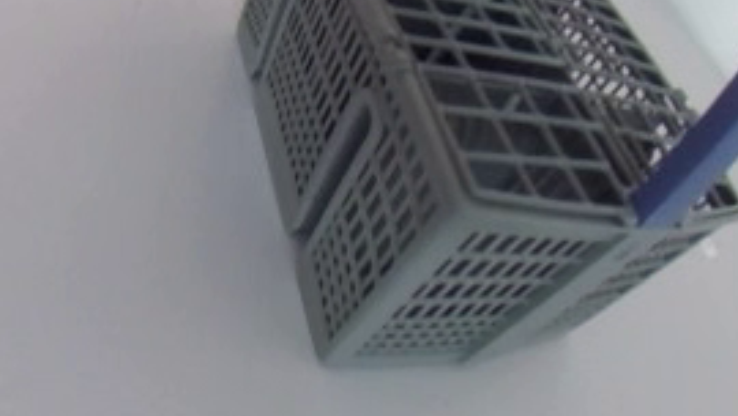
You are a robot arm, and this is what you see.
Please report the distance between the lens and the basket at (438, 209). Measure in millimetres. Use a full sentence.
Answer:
The distance from the camera to the basket at (438, 209) is 169 mm.
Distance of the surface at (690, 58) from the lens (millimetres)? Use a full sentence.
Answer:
The range from the camera to the surface at (690, 58) is 627 mm.
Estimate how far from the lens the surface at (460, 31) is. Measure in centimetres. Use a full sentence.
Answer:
From where the picture was taken, the surface at (460, 31) is about 20.5 cm away.
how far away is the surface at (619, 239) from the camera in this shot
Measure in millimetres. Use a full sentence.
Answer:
From the lens, the surface at (619, 239) is about 185 mm away.
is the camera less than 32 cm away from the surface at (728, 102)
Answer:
yep
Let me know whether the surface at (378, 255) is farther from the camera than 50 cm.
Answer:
nope
